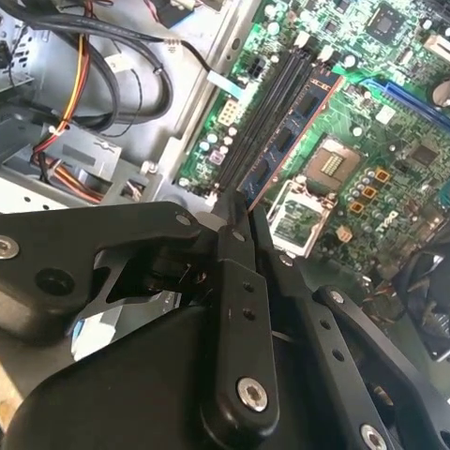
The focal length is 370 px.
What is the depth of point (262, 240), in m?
0.13
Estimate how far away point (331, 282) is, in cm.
37.1
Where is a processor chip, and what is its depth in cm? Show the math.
Pixel: (387, 21)
Edge pixels: (373, 16), (397, 32)
Size in the image = √((397 - 373)² + (32 - 16)²) = 29 px
Physical size ≈ 2.3 cm
Depth = focal length · physical size / size in the image = 370 · 2.3 / 29 = 29.3 cm
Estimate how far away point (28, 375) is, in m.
0.06
